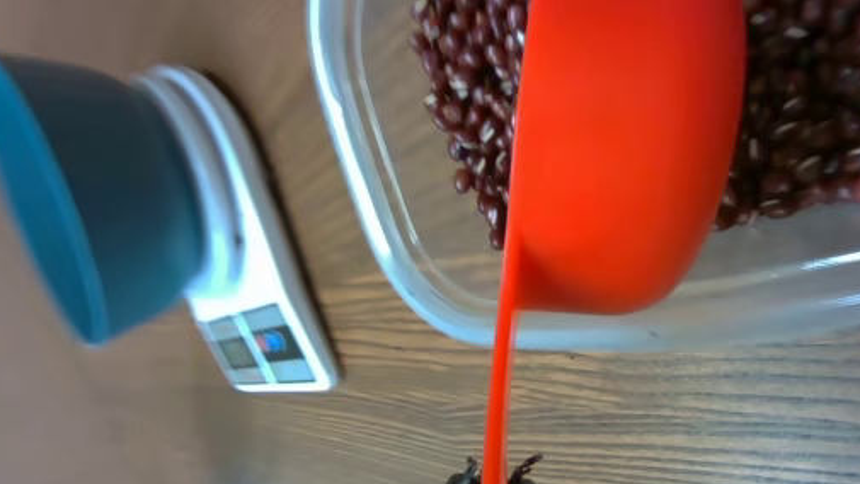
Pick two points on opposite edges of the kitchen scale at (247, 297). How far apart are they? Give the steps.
True size ≈ 21.3 cm
Opposite edges: (160, 67), (284, 390)
Size in the image = √((284 - 160)² + (390 - 67)²) = 346 px
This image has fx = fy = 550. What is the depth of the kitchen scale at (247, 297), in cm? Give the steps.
Distance = focal length × true size / size in the image = 550 × 21.3 / 346 = 33.9 cm
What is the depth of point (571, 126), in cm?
9.1
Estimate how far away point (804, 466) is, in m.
0.173
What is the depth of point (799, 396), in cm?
16.7
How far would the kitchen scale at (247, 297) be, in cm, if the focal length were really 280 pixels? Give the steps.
Distance = focal length × true size / size in the image = 280 × 21.3 / 346 = 17.2 cm
